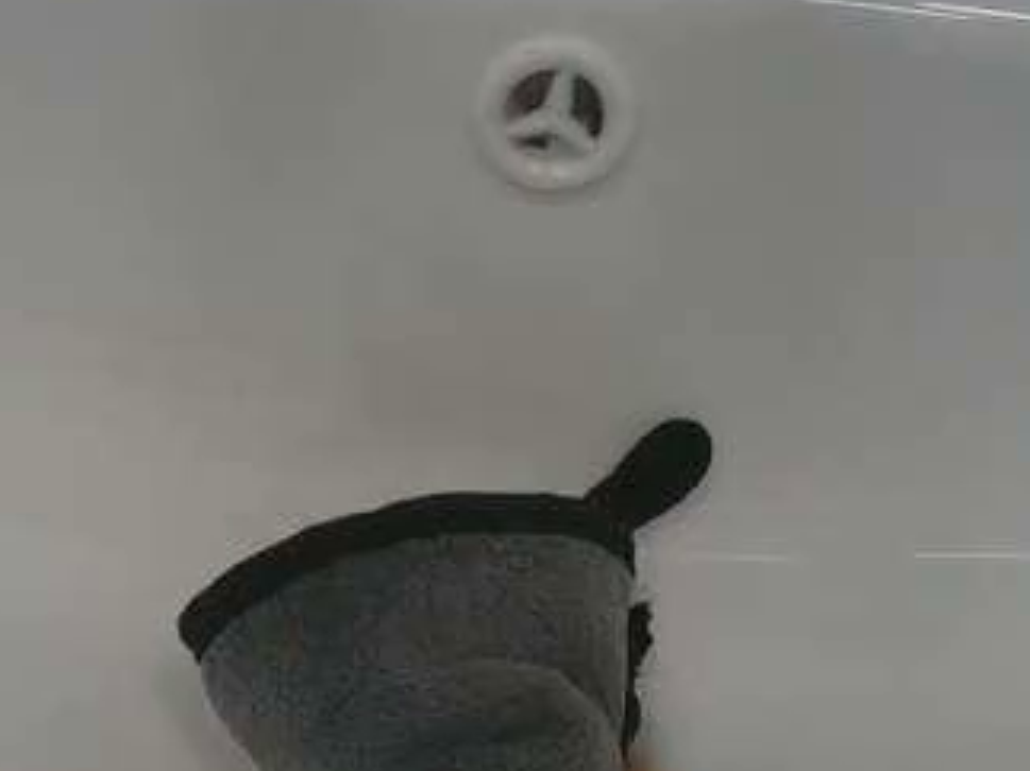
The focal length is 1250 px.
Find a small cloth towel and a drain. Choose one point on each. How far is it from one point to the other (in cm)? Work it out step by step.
Small cloth towel: pixel (508, 715), depth ≈ 17.8 cm
Drain: pixel (553, 100), depth ≈ 21.2 cm
Offset in the image plane ≈ 10.2 cm
Depth offset = 21.2 − 17.8 = 3.4 cm
Straight-line distance = √(offset in the image plane² + depth offset²) = √(10.2² + 3.4²) = 10.8 cm
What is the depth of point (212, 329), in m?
0.246
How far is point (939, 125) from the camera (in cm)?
20.6
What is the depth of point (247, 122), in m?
0.221
